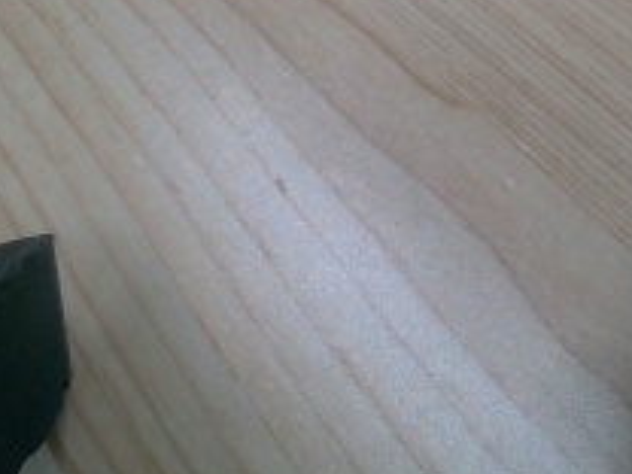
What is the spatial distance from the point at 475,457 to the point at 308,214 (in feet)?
0.145

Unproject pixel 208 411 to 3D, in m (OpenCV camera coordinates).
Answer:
(-0.015, 0.025, 0.094)

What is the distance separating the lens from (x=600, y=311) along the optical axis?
0.324 ft

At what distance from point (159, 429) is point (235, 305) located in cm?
2.1

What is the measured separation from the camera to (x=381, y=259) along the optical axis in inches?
4.07

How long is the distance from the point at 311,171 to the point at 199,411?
42 millimetres

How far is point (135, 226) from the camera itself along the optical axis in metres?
0.107

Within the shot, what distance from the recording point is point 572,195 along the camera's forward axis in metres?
0.107

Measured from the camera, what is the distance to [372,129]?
11.4cm

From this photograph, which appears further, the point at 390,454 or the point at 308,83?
the point at 308,83

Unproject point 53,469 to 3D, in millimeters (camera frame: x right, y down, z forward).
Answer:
(-36, 32, 92)

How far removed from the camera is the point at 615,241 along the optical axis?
10.4cm

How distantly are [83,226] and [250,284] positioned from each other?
29 millimetres

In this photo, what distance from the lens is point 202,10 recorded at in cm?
12.6

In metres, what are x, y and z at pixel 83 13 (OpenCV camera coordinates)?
(-0.045, -0.043, 0.127)

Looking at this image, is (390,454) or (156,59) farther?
(156,59)

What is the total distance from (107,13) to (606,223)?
98 mm

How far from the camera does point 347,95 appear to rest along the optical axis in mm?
117

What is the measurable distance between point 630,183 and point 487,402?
0.147ft

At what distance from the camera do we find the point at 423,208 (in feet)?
0.351
